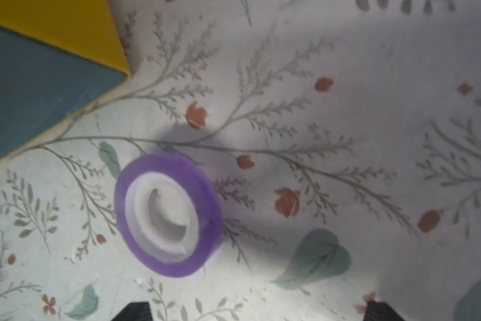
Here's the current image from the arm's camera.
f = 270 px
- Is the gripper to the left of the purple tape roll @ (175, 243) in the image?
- No.
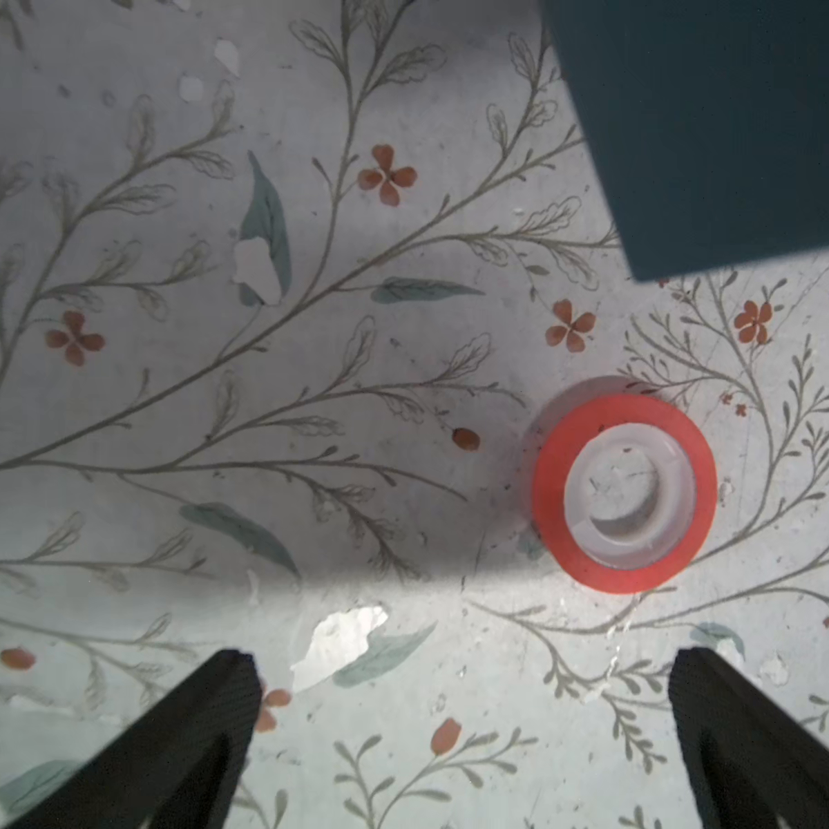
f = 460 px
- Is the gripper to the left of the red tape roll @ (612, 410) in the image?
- Yes.
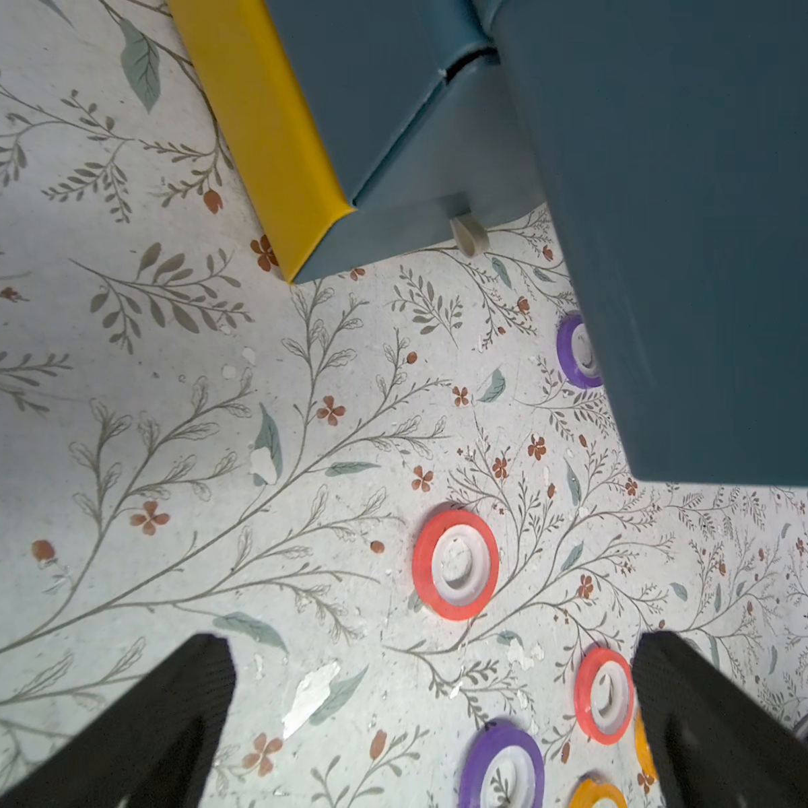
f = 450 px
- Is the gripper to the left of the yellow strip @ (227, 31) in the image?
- No.
